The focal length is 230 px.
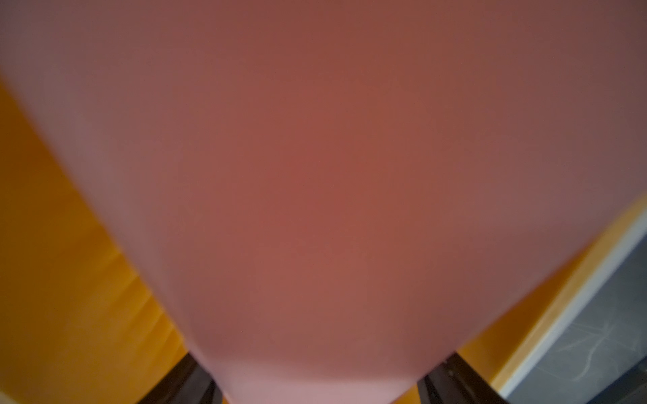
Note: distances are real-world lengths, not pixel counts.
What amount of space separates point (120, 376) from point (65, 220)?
0.073 meters

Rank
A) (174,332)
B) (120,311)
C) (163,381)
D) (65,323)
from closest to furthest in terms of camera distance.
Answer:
1. (163,381)
2. (65,323)
3. (120,311)
4. (174,332)

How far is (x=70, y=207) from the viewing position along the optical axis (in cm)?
8.1

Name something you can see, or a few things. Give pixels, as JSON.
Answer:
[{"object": "pink pencil case", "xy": [333, 175]}]

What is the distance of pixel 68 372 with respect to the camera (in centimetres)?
8.2

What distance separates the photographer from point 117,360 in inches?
4.06

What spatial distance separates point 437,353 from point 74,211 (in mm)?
141

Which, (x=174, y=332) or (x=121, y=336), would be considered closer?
(x=121, y=336)

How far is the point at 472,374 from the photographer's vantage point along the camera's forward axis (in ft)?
0.197

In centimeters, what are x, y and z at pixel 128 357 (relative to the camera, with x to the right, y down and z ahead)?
(-9.2, 6.6, 10.9)

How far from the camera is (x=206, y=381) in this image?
2.80 inches

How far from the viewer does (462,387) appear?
0.060 metres

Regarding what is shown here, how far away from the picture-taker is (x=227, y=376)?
0.116 m

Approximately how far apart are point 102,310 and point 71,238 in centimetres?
3.3

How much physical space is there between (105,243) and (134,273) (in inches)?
0.83

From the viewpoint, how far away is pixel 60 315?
0.260 feet

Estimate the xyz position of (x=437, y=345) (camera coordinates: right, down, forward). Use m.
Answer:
(0.037, 0.039, 0.070)

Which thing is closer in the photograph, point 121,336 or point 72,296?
point 72,296
